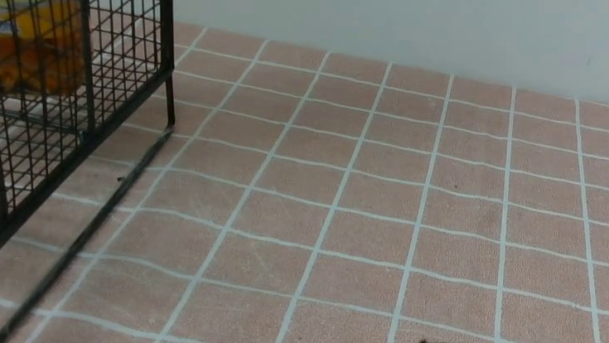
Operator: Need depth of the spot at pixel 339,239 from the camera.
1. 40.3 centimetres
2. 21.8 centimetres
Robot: 1. 40.3 centimetres
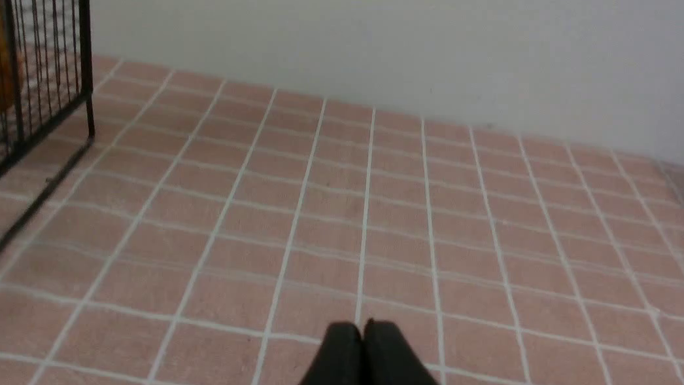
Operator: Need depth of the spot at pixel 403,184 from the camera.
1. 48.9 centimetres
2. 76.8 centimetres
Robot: 1. 48.9 centimetres
